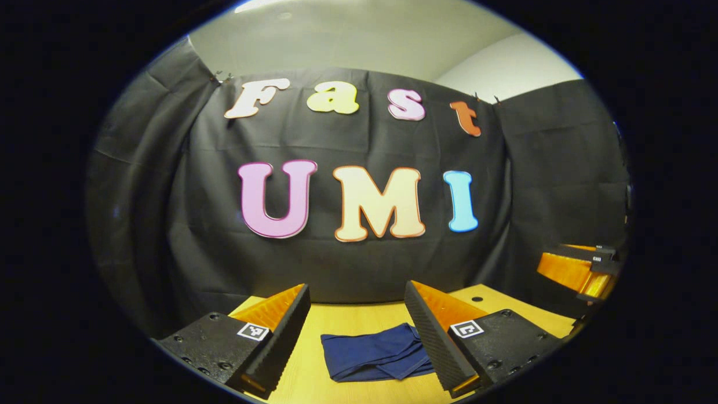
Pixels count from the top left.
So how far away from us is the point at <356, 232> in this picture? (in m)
Approximately 0.611 m.

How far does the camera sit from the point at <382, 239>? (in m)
Approximately 0.620 m.

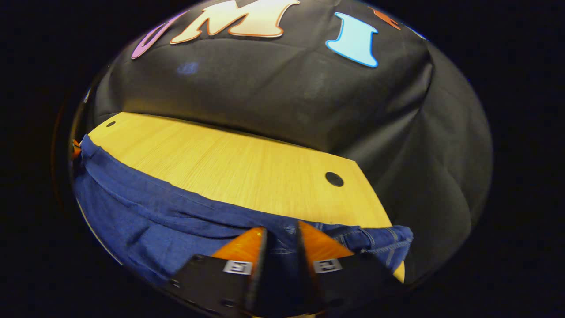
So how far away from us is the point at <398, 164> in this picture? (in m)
Approximately 0.514 m.

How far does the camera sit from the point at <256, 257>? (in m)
Approximately 0.073 m.

